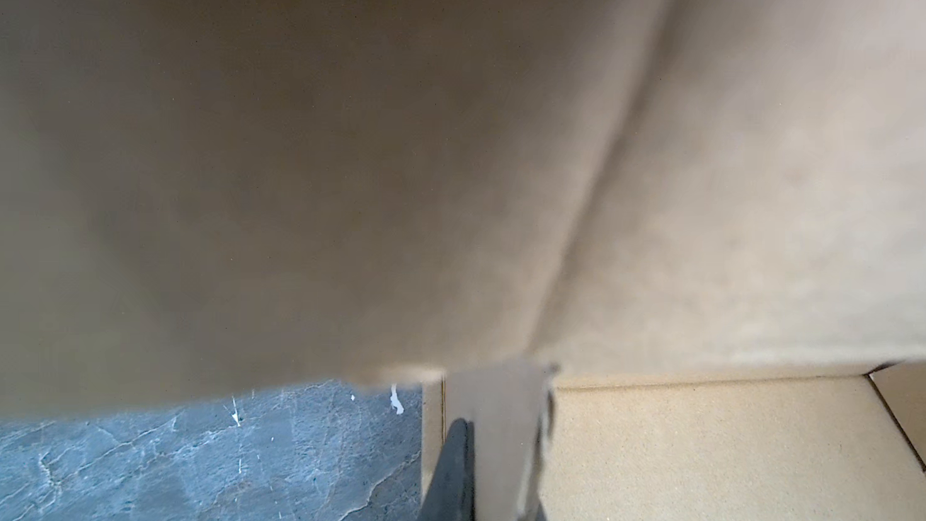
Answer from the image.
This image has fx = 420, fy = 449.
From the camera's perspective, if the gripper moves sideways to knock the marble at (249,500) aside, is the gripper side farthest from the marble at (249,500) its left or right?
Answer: right
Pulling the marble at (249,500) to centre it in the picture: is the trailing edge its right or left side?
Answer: left
